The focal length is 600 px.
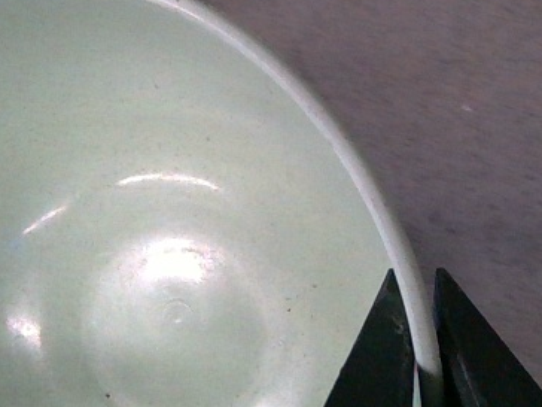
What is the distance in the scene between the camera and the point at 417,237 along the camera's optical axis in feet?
1.009

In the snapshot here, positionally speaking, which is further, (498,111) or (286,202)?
(498,111)

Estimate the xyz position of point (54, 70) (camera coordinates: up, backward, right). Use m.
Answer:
(0.027, -0.126, -0.044)

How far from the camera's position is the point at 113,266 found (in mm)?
152

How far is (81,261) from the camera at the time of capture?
15.4cm

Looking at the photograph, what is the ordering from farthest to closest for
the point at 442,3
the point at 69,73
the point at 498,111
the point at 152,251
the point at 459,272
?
the point at 442,3, the point at 498,111, the point at 459,272, the point at 152,251, the point at 69,73

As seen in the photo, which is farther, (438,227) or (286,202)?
(438,227)

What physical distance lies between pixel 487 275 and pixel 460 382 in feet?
0.759

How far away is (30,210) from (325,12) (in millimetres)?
290

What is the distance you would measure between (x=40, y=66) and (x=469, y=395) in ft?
0.337

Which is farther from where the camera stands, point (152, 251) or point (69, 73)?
point (152, 251)

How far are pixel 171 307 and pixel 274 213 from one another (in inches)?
1.42

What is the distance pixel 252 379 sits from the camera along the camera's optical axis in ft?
0.461

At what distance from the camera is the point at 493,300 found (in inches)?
11.10

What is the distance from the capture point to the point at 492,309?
0.281 meters

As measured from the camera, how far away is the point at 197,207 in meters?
0.142

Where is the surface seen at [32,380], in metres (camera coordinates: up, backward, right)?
(-0.043, -0.158, -0.058)

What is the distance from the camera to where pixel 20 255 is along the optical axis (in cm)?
15.7

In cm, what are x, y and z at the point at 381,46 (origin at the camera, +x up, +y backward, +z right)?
(10.0, -36.7, 7.1)

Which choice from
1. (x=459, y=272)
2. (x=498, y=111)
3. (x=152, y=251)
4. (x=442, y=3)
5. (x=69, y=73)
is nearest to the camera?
(x=69, y=73)

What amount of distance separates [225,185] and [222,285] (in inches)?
0.93

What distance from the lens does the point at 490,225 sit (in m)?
0.297

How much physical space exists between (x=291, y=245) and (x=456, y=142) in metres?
0.221
